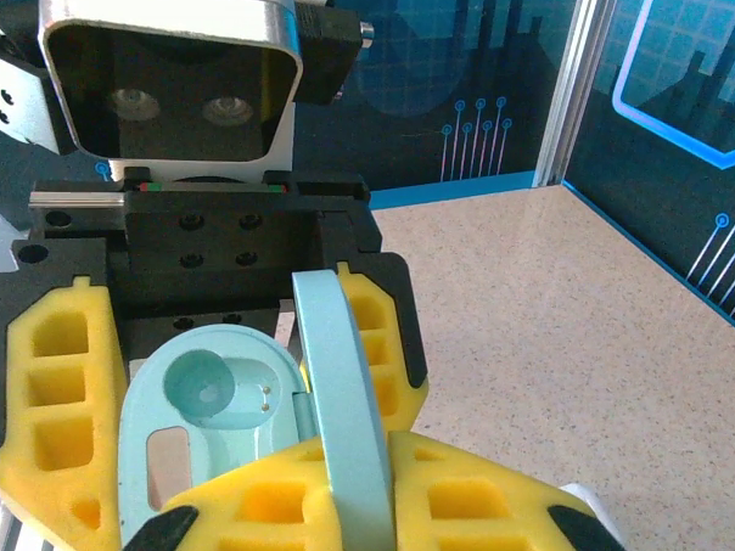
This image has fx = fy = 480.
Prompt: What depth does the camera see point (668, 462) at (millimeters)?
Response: 432 mm

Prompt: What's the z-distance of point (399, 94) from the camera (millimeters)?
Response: 742 mm

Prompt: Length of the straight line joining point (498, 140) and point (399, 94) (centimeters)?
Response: 21.1 cm

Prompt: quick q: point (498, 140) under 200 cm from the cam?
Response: yes

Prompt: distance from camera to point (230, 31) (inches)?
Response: 3.1 in

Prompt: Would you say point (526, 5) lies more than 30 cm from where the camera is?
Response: yes

